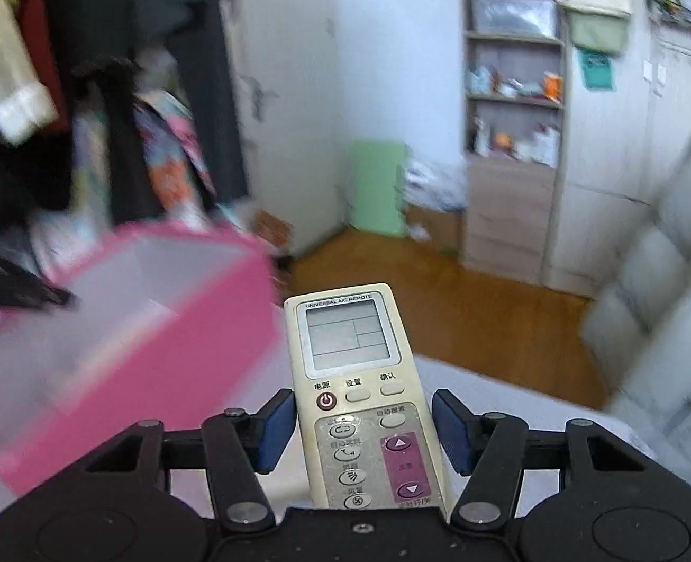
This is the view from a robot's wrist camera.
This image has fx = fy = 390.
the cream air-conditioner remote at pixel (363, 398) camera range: 12 centimeters
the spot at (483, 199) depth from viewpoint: 183 centimeters
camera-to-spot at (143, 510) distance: 5 centimeters
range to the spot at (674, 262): 56 centimeters
